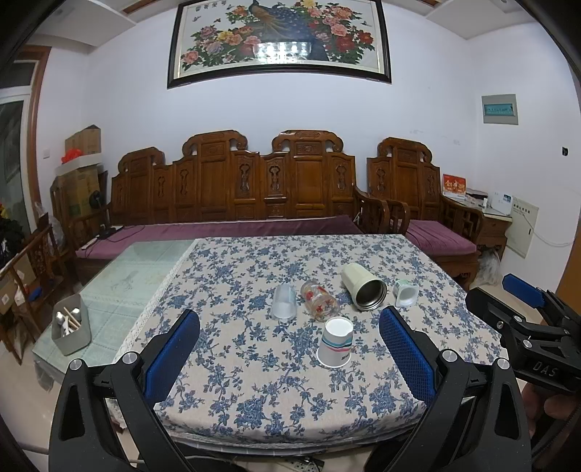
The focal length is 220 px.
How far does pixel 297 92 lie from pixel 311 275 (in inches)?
55.45

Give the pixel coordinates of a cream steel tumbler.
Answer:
(363, 287)

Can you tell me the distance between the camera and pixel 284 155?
1.532 metres

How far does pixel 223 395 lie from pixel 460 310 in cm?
63.7

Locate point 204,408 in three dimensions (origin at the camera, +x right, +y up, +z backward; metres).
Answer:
(-0.147, -0.278, -0.289)

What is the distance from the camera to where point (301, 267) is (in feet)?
2.438

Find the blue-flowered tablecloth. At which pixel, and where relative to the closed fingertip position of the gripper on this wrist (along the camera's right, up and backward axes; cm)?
(254, 363), offset (-6.9, -19.3, -26.0)

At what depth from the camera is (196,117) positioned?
1.415 m

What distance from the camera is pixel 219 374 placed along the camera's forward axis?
365mm

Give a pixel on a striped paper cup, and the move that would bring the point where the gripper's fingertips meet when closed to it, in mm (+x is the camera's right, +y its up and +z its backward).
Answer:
(336, 343), offset (81, -135, -231)

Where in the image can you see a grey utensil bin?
[71,329]

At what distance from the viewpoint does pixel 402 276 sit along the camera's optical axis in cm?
67.3

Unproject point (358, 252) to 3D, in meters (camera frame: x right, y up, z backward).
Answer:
(0.263, -0.022, -0.838)

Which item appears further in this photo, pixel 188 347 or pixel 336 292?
pixel 336 292

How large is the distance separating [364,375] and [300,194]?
1.375m

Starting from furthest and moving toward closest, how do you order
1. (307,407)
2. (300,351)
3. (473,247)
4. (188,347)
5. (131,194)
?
(131,194) → (473,247) → (300,351) → (307,407) → (188,347)

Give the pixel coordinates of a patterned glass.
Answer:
(320, 300)

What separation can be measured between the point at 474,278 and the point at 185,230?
81.99 inches

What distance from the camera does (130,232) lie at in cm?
139.3

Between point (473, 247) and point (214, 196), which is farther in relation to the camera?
point (214, 196)

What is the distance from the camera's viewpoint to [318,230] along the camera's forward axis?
1380mm

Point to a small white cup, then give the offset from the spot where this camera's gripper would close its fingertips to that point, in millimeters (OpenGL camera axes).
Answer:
[405, 292], offset (306, -87, -399)

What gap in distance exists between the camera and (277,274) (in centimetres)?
70.0
